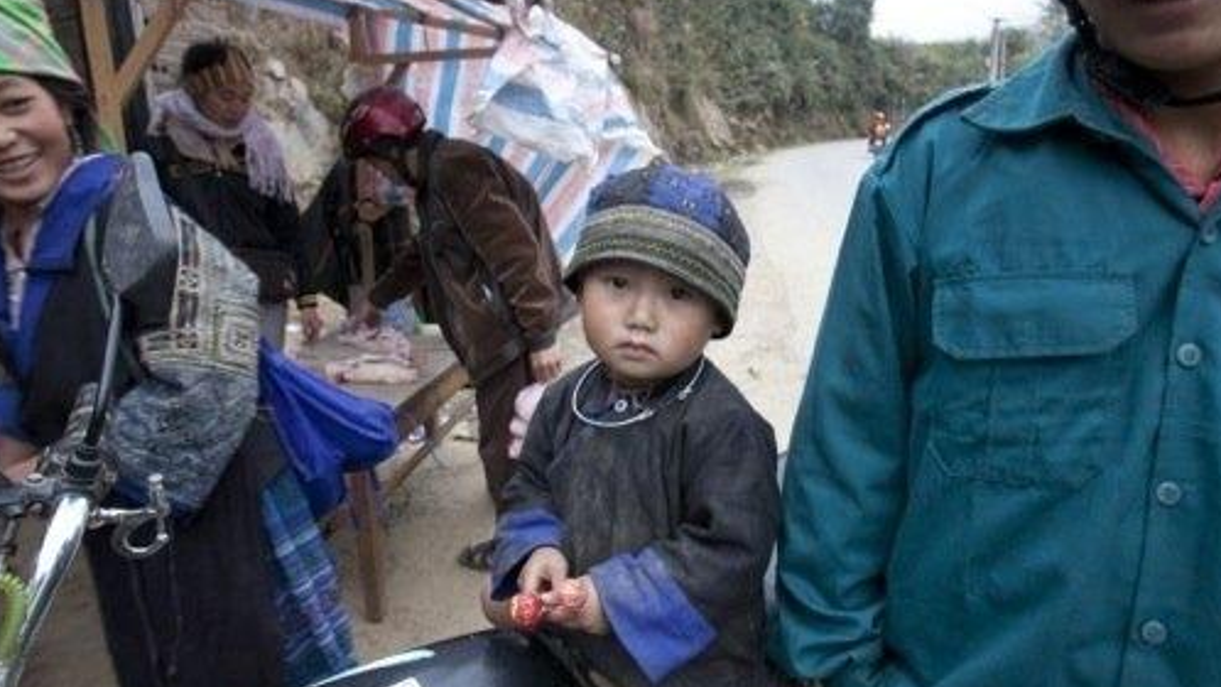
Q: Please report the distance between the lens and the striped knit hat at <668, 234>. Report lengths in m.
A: Depth: 0.940m.
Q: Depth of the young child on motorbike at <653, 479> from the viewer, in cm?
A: I'd estimate 96.0cm.
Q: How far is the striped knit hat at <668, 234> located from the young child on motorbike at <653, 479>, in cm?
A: Roughly 22.4cm.
